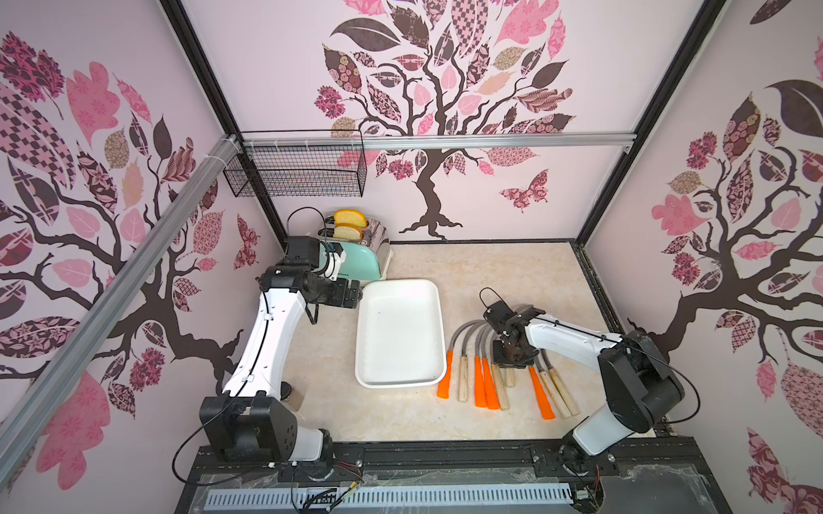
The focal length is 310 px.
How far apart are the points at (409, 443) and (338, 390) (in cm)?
24.7
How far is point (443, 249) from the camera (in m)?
1.225
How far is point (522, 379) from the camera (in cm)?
88.7
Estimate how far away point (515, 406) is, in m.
0.843
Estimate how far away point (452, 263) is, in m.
1.177
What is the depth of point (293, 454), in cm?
53.9
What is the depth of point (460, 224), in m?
1.244
